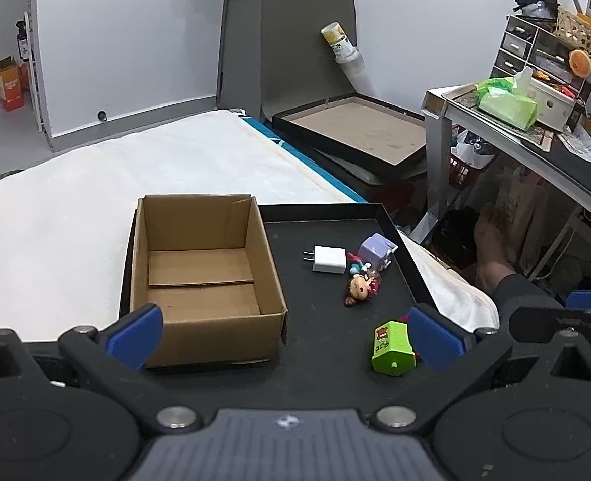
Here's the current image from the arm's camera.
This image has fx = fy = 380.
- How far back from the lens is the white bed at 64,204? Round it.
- 57 centimetres.
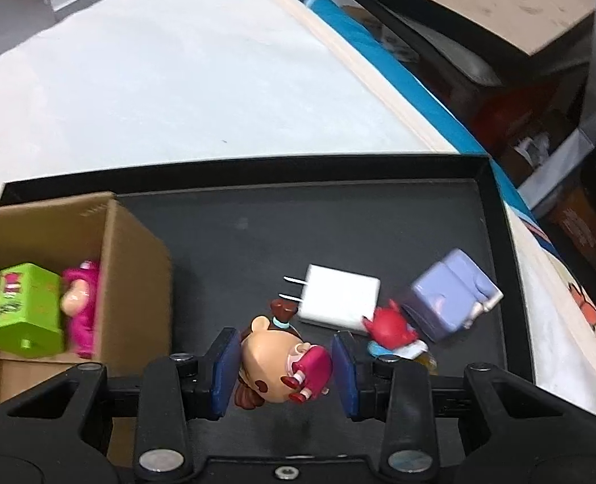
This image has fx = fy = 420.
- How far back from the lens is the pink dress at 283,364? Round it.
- 13 centimetres.
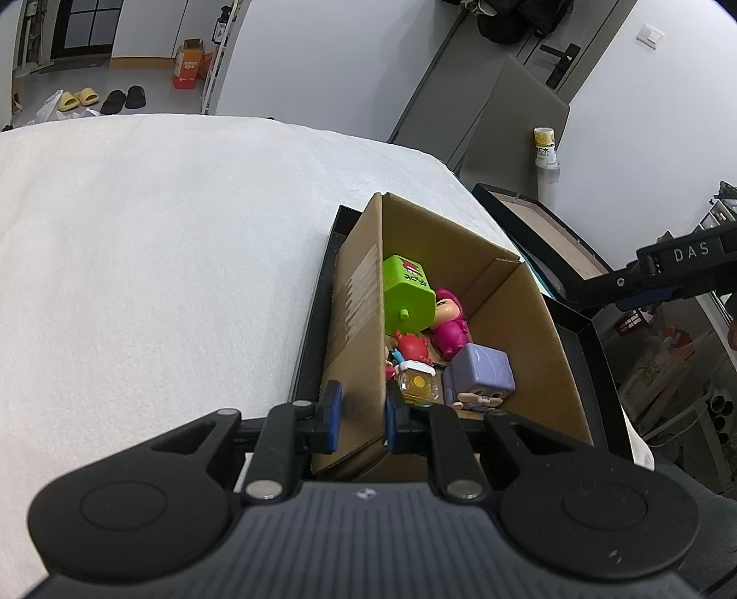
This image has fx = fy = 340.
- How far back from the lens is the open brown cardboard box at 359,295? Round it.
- 19 centimetres.
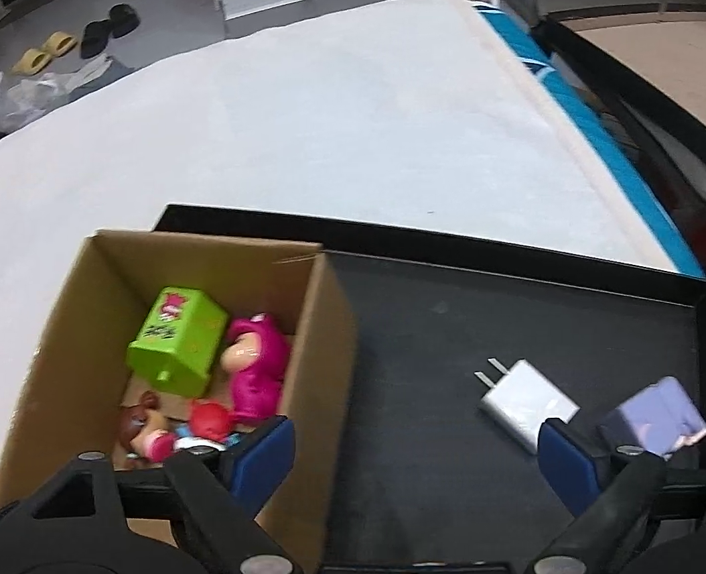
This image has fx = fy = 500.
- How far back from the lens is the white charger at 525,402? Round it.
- 26 centimetres.
